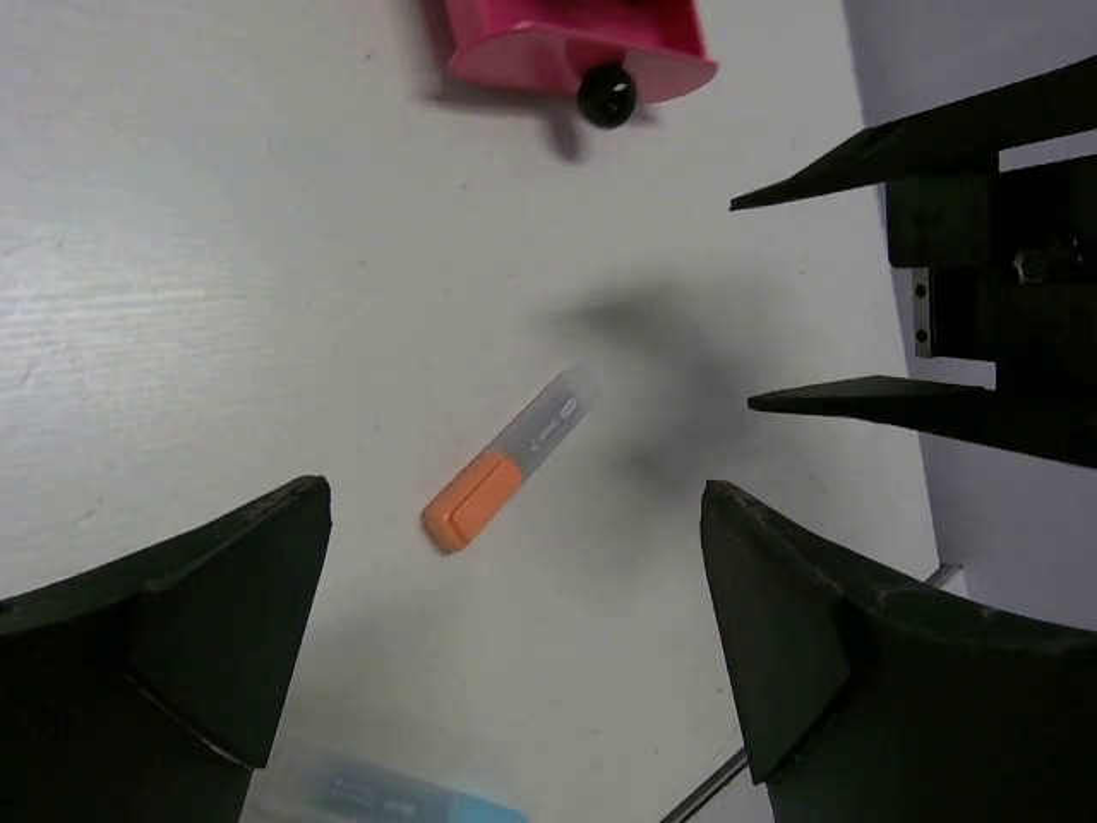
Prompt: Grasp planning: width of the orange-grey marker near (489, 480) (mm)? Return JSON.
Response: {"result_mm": 23}

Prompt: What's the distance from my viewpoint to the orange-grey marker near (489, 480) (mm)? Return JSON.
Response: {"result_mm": 291}

